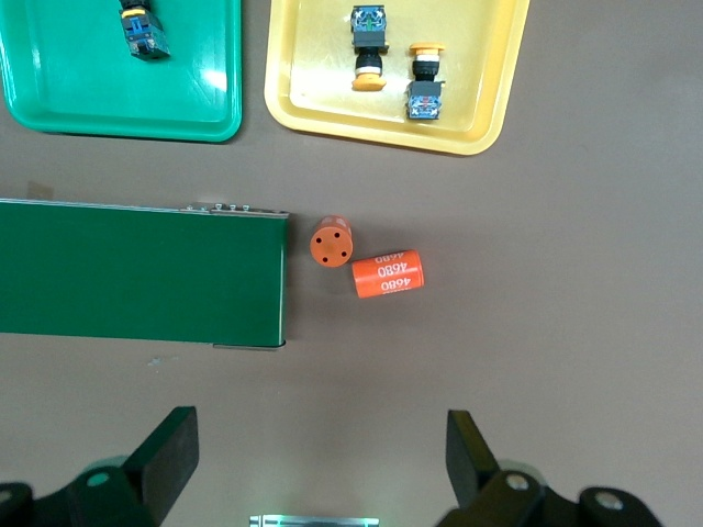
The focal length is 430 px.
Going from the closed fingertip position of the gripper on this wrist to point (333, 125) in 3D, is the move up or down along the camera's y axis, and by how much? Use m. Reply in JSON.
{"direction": "up", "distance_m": 0.217}

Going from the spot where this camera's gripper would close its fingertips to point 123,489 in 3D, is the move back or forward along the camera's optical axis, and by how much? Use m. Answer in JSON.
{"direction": "back", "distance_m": 0.061}

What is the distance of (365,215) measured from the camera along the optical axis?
0.525m

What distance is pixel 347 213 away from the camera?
0.524 meters

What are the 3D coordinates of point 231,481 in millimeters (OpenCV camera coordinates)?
(-183, 322, 628)

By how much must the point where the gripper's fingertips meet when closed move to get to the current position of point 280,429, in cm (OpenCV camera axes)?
(-9.4, 17.5, 44.2)

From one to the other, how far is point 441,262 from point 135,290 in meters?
0.363

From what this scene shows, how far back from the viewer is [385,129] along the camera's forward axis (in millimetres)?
484

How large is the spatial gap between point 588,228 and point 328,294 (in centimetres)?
34.0

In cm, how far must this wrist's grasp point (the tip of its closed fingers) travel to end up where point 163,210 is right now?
36.5

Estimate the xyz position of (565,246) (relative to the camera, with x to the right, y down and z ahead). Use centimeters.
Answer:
(27.0, -2.4, 54.1)

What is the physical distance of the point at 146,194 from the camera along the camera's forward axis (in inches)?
20.15

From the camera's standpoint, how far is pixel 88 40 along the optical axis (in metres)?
0.464

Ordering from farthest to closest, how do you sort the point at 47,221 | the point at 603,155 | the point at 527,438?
the point at 527,438 → the point at 603,155 → the point at 47,221

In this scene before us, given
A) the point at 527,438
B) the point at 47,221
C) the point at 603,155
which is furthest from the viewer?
the point at 527,438

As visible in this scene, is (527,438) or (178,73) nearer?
(178,73)

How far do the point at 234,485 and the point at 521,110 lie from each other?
25.53 inches

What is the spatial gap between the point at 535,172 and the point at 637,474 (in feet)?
1.627

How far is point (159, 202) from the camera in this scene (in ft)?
1.689

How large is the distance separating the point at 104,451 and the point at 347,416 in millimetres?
356

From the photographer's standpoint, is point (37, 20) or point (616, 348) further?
point (616, 348)

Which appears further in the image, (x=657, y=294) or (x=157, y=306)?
(x=657, y=294)

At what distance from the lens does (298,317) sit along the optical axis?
55.9 centimetres

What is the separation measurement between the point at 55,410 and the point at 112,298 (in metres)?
0.251

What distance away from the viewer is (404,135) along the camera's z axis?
48.0 centimetres

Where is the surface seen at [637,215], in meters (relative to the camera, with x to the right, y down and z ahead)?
(0.358, -0.063, 0.532)

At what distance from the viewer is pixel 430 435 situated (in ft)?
2.011
